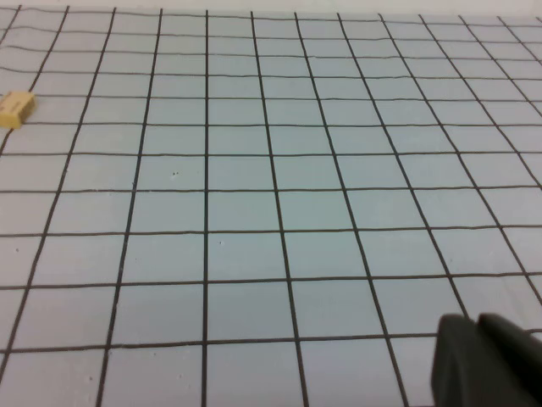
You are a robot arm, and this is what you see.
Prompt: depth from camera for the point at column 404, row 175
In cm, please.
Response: 40.9 centimeters

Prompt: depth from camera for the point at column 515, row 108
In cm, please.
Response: 50.0 centimeters

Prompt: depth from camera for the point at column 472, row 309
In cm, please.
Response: 31.8 centimeters

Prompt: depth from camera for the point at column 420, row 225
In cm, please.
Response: 36.9 centimeters

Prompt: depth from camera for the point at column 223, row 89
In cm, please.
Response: 47.9 centimeters

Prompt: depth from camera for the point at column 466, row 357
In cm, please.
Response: 9.4 centimeters

